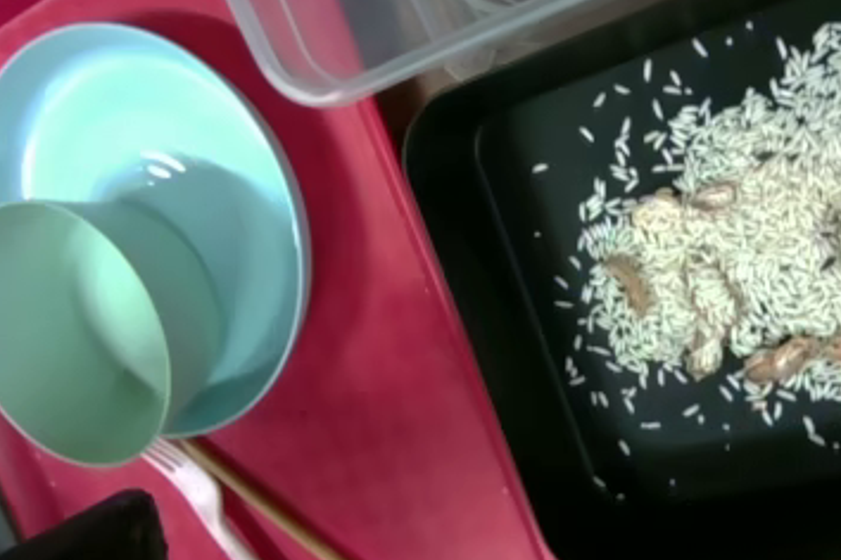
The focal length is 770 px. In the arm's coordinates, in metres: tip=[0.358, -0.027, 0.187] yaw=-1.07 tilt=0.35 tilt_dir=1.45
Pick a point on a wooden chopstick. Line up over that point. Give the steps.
Wooden chopstick: at (298, 532)
Going straight down, the gripper lands at: (690, 231)
Gap right in the picture ~ -0.175 m
Gap up in the picture ~ -0.158 m
Picture right, in the arm's axes = (cos(yaw), sin(yaw)) = (cos(-1.07), sin(-1.07)) = (0.480, -0.877)
Picture up, in the arm's axes = (-sin(yaw), cos(yaw)) = (0.877, 0.480)
Move = gap right * picture right + gap up * picture up = -0.175 * (0.480, -0.877) + (-0.158) * (0.877, 0.480) = (-0.223, 0.078) m
New position = tip + move = (0.358, -0.027) + (-0.223, 0.078) = (0.135, 0.051) m
Distance to move = sqrt((-0.223)**2 + 0.078**2) = 0.236 m
Lined up before moving (within 0.02 m)? 0.236 >= 0.02, so no
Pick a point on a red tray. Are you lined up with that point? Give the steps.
Red tray: at (367, 440)
Going straight down, the gripper lands at: (690, 231)
Gap right in the picture ~ -0.137 m
Gap up in the picture ~ -0.105 m
Picture right, in the arm's axes = (cos(yaw), sin(yaw)) = (cos(-1.07), sin(-1.07)) = (0.480, -0.877)
Picture up, in the arm's axes = (-sin(yaw), cos(yaw)) = (0.877, 0.480)
Move = gap right * picture right + gap up * picture up = -0.137 * (0.480, -0.877) + (-0.105) * (0.877, 0.480) = (-0.158, 0.070) m
New position = tip + move = (0.358, -0.027) + (-0.158, 0.070) = (0.200, 0.043) m
Distance to move = sqrt((-0.158)**2 + 0.070**2) = 0.173 m
Lined up (within 0.02 m)? 0.173 >= 0.02, so no
